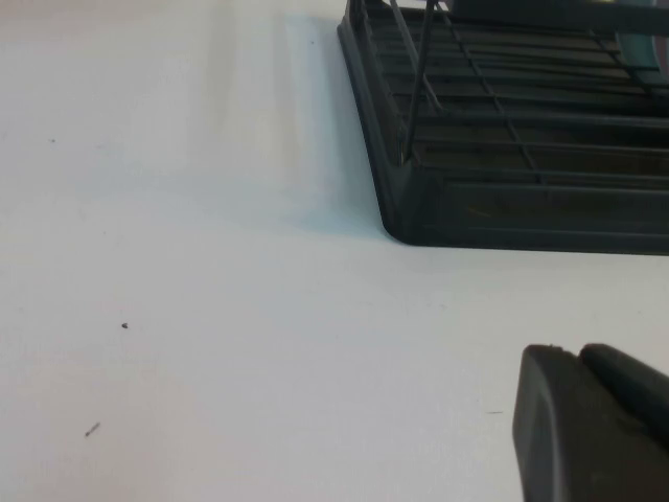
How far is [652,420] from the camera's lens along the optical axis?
0.295ft

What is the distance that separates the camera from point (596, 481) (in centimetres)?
7.5

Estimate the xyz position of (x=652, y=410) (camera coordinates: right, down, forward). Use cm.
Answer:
(4.7, 2.2, 9.2)

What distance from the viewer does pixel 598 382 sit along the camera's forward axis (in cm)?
10.1

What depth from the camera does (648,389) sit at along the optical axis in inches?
3.86

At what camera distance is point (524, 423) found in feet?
0.372

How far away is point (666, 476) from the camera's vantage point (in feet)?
0.250

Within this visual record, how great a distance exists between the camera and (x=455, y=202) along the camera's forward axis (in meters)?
0.334

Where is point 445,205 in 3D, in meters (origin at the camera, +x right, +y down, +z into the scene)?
(0.063, -0.029, 0.336)

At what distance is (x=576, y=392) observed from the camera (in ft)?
0.320

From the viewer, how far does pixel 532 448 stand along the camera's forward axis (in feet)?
0.351
